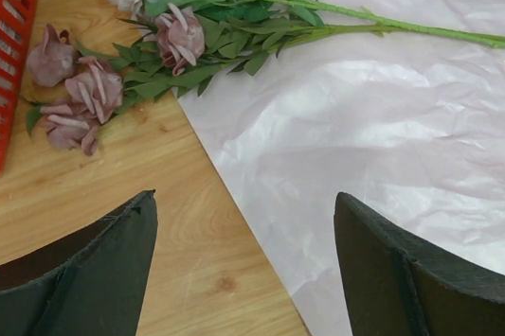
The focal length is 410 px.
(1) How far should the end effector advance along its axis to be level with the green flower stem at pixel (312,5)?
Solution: 245 millimetres
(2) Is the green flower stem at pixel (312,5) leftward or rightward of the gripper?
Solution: right
